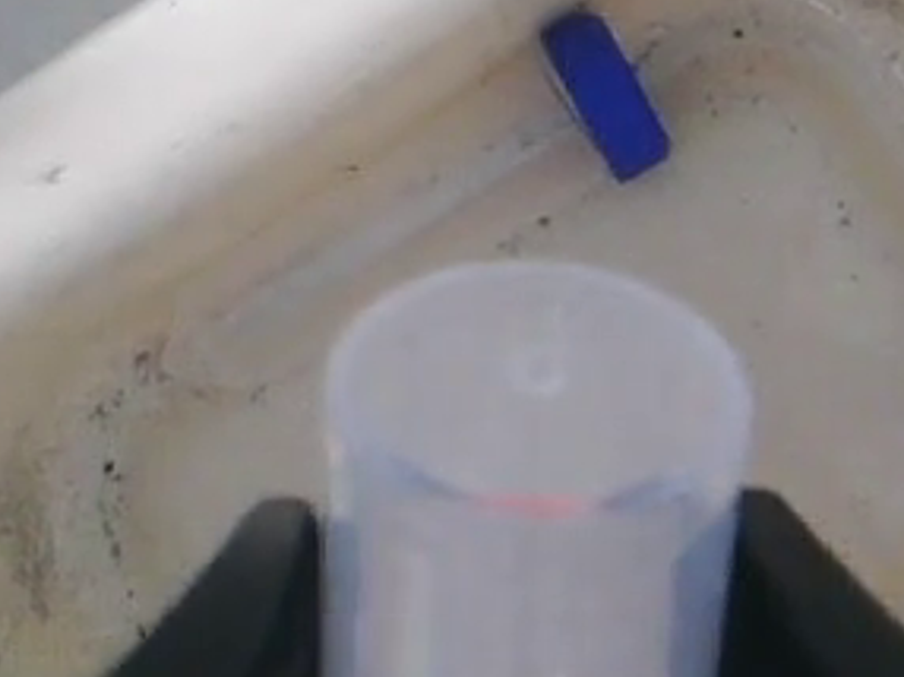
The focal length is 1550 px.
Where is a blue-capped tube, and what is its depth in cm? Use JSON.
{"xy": [595, 96], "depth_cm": 31.3}
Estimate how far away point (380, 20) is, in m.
0.250
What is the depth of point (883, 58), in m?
0.323
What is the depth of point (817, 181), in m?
0.325
